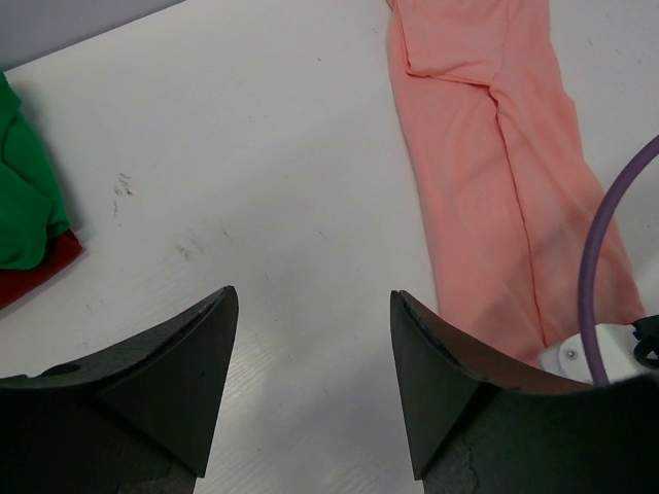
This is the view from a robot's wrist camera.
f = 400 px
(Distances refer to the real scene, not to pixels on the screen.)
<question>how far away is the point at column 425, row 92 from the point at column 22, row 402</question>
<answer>459 millimeters.</answer>
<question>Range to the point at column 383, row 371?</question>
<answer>336 millimeters.</answer>
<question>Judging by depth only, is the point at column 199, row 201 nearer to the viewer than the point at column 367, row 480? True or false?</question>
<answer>False.</answer>
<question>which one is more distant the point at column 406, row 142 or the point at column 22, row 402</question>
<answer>The point at column 406, row 142.</answer>
